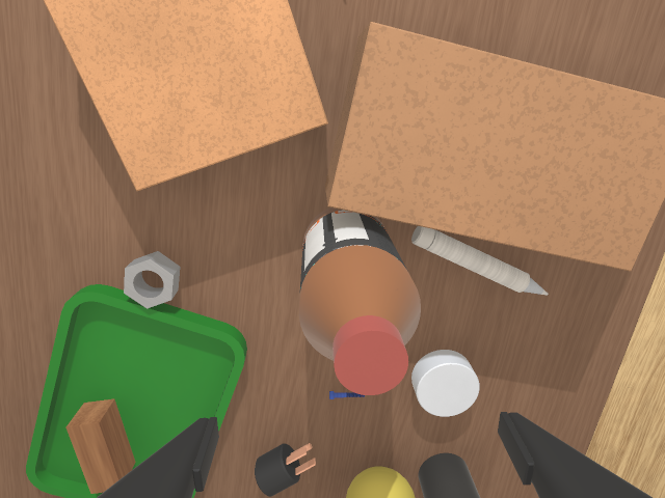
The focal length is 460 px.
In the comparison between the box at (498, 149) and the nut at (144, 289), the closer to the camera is the box.
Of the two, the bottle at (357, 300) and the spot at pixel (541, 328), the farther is the spot at pixel (541, 328).
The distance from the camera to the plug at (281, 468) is 352 mm.
